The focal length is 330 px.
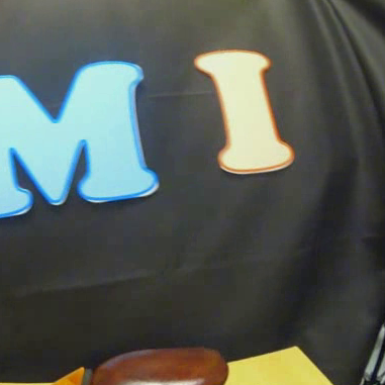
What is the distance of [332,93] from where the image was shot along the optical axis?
2.506 ft

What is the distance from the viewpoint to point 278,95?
0.733 m

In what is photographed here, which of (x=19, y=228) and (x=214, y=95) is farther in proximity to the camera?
(x=214, y=95)

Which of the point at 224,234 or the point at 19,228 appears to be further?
the point at 224,234

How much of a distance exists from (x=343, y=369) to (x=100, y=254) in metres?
0.708

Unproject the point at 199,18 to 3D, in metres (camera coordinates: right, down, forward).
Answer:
(0.046, -0.466, 0.680)

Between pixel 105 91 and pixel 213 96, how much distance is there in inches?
8.91

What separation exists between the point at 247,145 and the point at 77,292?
1.619 feet

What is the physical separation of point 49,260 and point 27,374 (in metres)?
0.304

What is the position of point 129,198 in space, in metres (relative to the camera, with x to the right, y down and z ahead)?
(-0.117, 0.012, 0.610)

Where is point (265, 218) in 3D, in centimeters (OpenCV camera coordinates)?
(16.1, 6.0, 70.6)

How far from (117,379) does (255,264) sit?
0.673 metres

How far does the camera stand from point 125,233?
0.607 m

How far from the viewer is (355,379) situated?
27.29 inches

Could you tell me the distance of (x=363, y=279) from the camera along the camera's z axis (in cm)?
69.6

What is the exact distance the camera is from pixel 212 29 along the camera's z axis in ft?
2.264

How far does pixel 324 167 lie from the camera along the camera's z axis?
2.469 ft

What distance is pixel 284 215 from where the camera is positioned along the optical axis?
0.721 metres

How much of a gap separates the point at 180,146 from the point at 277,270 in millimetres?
372

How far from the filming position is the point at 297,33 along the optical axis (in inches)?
29.87
